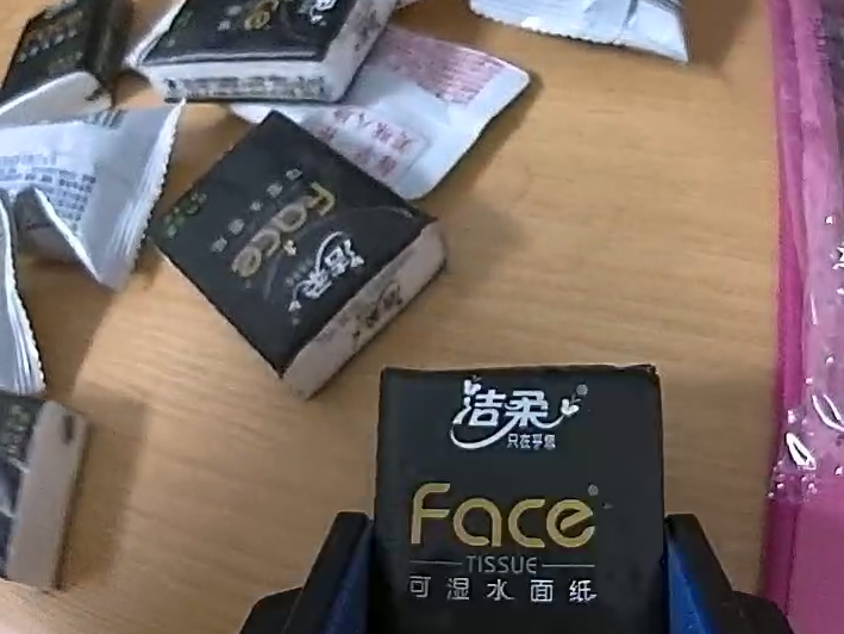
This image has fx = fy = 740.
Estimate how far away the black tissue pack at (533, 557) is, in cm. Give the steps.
Real size ≈ 4.4 cm
Edge pixels: (376, 556), (662, 559)
Size in pixels = sqrt((662 - 376)^2 + (559 - 556)^2) = 286 px
Distance from the camera = focal length * real size / size in pixels = 740 * 4.4 / 286 = 11.4 cm
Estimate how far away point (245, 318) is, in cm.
15.2
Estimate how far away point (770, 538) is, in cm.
13.8
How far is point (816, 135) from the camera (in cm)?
16.6
